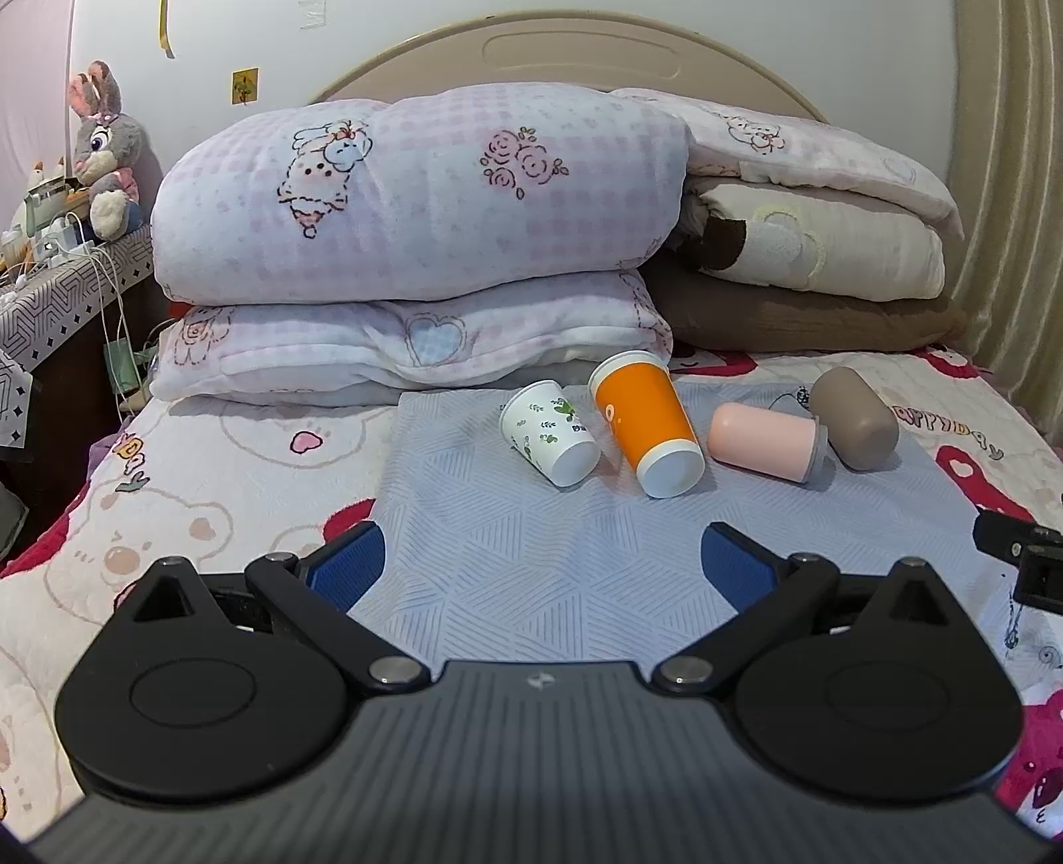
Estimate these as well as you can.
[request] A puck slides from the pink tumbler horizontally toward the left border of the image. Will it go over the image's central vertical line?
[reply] yes
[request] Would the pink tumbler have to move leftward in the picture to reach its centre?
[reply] yes
